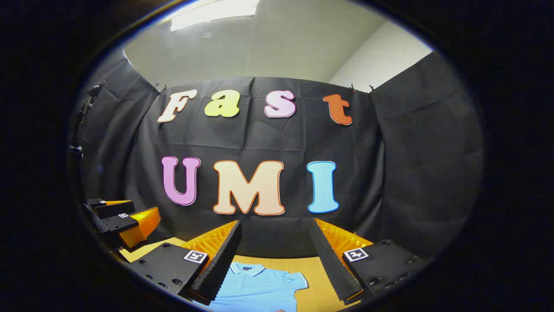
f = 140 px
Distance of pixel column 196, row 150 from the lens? 0.645 metres
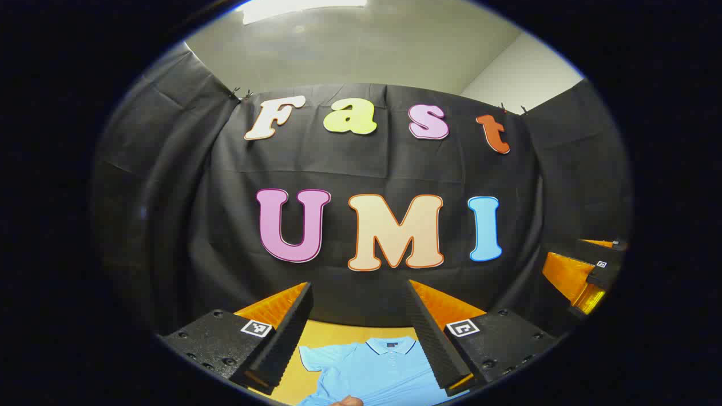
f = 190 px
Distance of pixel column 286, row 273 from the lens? 0.591 metres
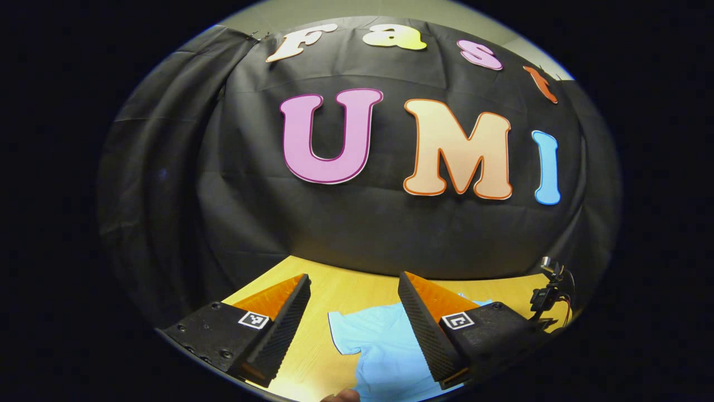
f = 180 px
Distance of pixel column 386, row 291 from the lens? 0.461 metres
